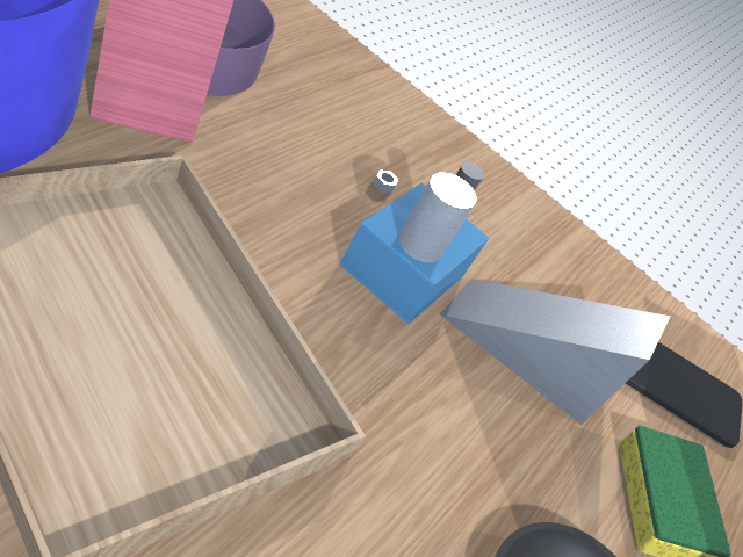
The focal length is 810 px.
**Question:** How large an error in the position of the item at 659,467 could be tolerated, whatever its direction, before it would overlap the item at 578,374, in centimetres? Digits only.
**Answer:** 3.2

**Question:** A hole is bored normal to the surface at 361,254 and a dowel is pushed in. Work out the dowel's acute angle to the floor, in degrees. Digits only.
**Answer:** 0

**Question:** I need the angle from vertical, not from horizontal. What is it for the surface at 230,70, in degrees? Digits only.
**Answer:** 2

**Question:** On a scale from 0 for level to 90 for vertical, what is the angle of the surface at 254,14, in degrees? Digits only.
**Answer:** 89

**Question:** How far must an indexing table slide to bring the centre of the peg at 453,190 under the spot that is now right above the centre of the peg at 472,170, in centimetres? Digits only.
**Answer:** 4.4

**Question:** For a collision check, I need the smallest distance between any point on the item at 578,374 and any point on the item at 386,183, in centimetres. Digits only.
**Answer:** 11.1

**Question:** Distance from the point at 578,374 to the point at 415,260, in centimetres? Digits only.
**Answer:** 15.3

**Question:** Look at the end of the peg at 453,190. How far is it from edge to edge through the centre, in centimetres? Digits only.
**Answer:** 3.7

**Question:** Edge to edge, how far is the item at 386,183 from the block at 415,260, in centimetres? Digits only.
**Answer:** 3.8

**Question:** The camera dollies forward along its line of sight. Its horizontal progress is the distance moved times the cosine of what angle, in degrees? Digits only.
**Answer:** 42

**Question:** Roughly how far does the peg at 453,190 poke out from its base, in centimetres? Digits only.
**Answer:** 6.0

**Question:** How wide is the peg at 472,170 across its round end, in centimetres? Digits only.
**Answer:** 1.9

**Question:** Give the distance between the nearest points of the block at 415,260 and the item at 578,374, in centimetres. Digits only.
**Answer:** 0.7

